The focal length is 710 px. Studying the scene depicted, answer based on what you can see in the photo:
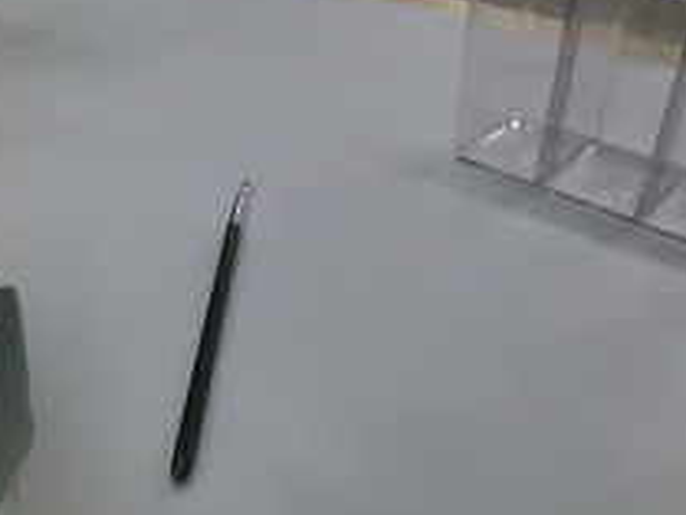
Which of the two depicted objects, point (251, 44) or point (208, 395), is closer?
point (208, 395)

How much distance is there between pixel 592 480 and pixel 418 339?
0.216 ft

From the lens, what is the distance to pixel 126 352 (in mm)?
220

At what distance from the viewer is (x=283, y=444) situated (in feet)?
0.63

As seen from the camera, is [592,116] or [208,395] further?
[592,116]

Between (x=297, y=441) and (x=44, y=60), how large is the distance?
0.33m

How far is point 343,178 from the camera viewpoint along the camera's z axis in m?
0.31

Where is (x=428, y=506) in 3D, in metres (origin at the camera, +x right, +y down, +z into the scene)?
(0.021, 0.062, 0.178)

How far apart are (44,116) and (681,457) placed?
1.042 feet

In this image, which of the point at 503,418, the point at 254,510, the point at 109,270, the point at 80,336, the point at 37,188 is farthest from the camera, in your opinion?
the point at 37,188

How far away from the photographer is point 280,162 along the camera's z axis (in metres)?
0.32

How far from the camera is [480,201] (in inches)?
11.53

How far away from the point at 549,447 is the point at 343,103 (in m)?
0.23

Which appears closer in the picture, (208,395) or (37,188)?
(208,395)

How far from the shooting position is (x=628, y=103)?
0.844 ft

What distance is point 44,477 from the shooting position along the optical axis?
0.18 metres

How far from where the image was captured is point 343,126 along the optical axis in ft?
1.14

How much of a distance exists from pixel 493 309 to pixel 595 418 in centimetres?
5.1

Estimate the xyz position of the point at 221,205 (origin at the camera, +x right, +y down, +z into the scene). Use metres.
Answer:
(-0.050, -0.021, 0.290)

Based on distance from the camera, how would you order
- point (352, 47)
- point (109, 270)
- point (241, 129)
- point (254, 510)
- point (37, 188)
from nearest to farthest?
point (254, 510)
point (109, 270)
point (37, 188)
point (241, 129)
point (352, 47)

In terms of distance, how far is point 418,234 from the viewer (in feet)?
0.90

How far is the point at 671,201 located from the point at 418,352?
0.12 meters

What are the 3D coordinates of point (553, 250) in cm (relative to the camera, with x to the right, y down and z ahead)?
(7.6, -0.2, 26.5)
